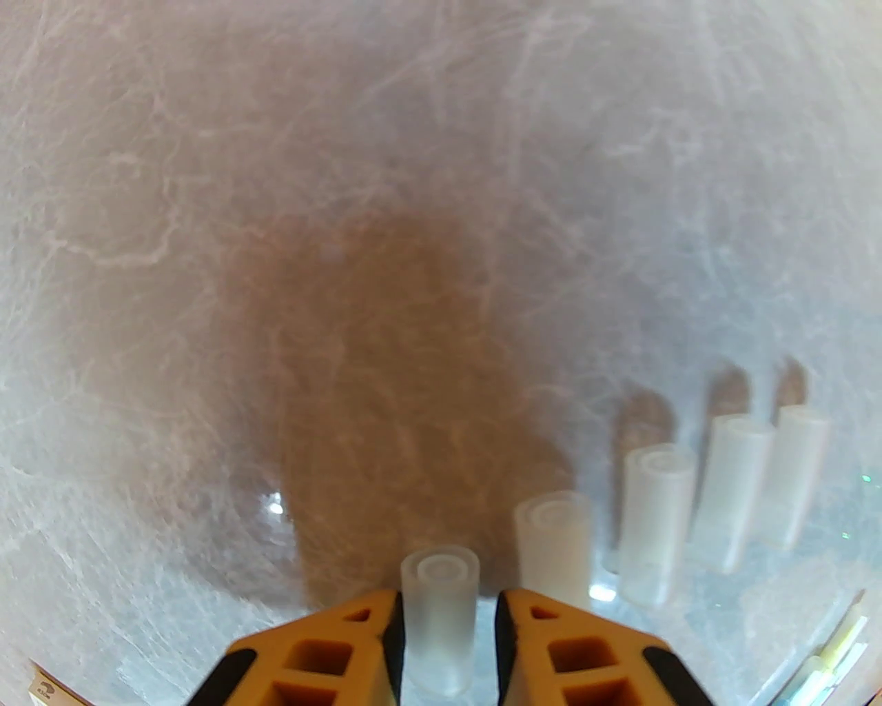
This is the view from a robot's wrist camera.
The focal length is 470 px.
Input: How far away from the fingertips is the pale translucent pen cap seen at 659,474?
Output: about 5.6cm
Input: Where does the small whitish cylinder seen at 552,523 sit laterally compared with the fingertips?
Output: 2.8cm to the right
